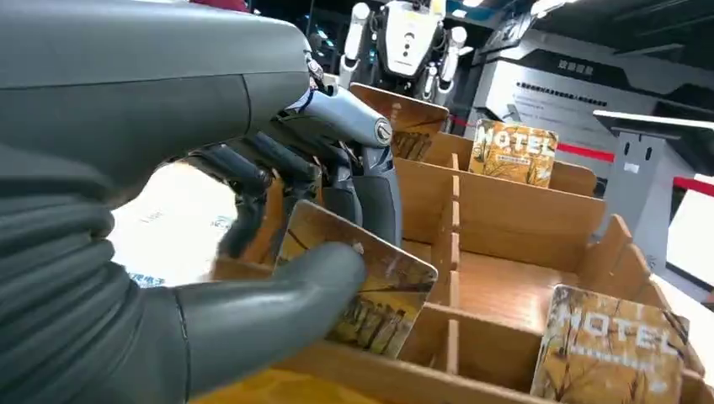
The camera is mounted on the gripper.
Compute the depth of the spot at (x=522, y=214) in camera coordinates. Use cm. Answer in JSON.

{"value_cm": 22.1}

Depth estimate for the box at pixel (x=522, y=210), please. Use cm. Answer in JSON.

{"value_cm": 22.0}

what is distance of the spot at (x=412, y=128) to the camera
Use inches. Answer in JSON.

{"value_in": 7.5}

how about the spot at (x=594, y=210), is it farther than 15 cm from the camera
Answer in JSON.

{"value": true}

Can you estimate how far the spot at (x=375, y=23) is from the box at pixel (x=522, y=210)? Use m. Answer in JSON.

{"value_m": 2.293}

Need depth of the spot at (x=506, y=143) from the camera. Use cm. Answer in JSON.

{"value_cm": 22.5}

